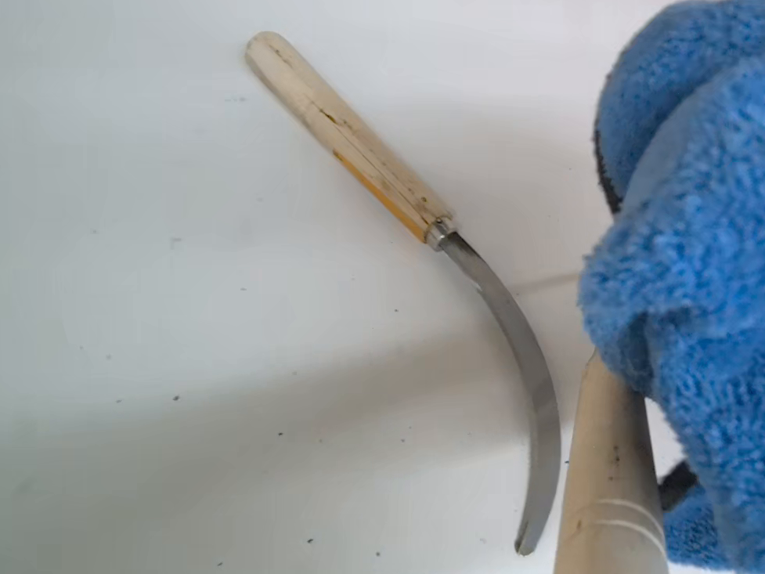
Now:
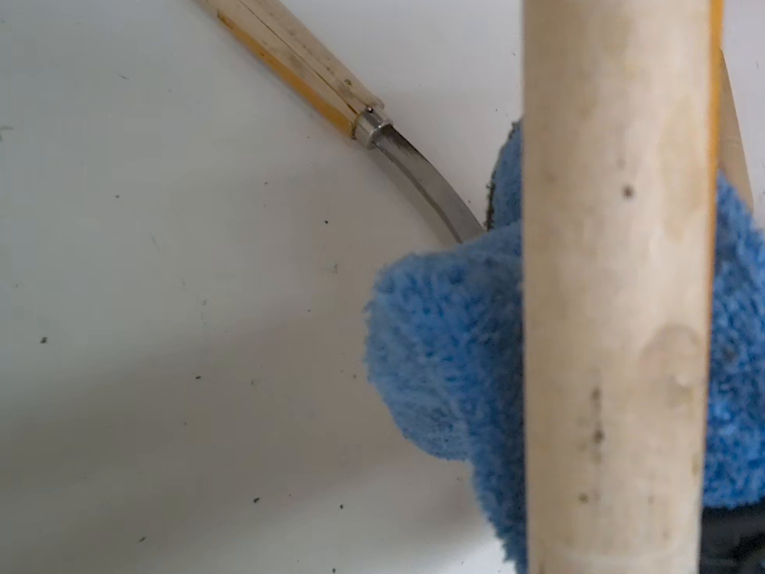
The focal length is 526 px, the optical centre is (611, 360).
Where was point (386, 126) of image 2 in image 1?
[452, 233]
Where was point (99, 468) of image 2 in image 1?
[199, 502]
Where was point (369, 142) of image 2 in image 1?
[437, 246]
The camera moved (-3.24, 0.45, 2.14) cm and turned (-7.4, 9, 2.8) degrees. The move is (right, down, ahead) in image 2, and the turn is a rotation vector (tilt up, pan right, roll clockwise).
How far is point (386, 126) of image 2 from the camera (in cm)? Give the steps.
Same point in image 1: (452, 233)
Lens distortion: small, but non-square pixels can throw off triangulation
Depth by eye ~ 24.0 cm
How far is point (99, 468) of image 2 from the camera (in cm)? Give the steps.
Same point in image 1: (199, 502)
Lens distortion: small, but non-square pixels can throw off triangulation
Depth by eye ~ 16.5 cm
